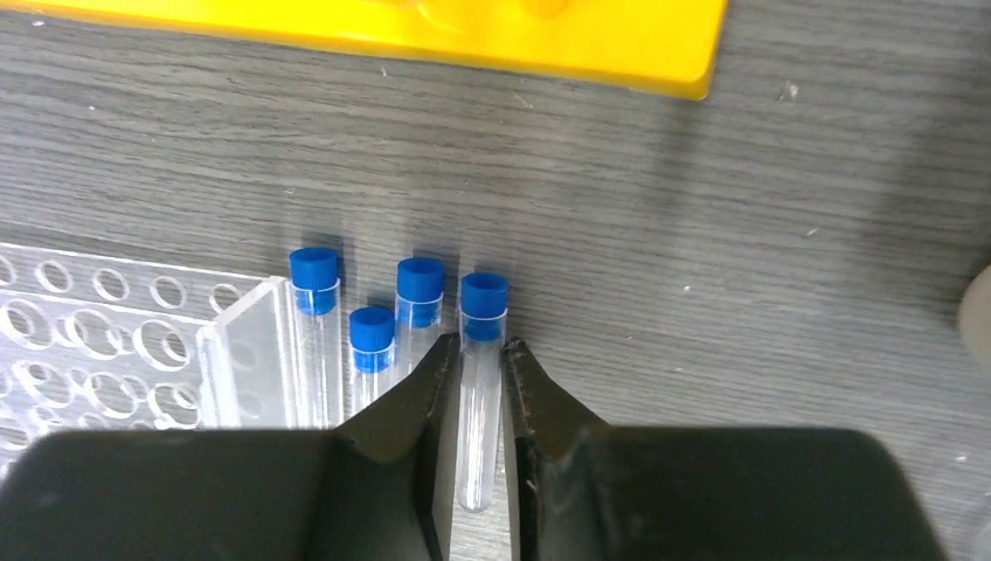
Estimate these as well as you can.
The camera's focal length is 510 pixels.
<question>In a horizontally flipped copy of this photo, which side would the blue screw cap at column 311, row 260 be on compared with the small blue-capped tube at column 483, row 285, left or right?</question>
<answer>right</answer>
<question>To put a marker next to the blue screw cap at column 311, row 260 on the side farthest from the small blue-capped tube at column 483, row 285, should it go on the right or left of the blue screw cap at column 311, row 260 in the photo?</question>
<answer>left</answer>
